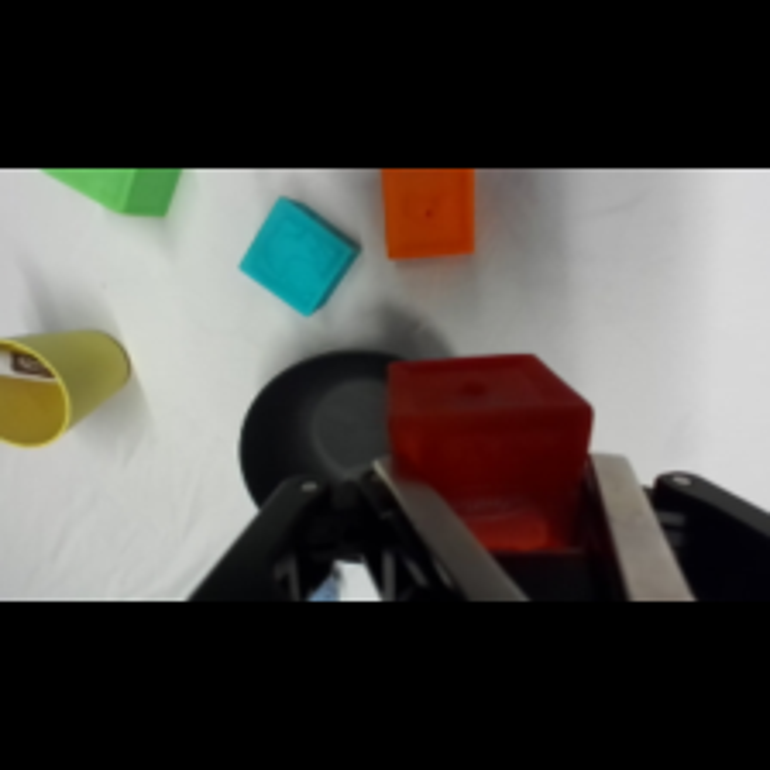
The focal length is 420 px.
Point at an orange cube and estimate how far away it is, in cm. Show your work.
Location: (427, 211)
Edge pixels: (386, 214), (472, 214)
Span in the image = 472 - 386 = 86 px
True span ≈ 5.2 cm
Depth = focal length × true span / span in the image = 420 × 5.2 / 86 = 25.4 cm
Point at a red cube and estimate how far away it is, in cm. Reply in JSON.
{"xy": [489, 431], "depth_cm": 10.4}
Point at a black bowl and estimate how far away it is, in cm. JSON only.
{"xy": [317, 431], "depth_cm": 35.2}
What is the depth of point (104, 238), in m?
0.318
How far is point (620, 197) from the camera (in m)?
0.285
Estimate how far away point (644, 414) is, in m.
0.331
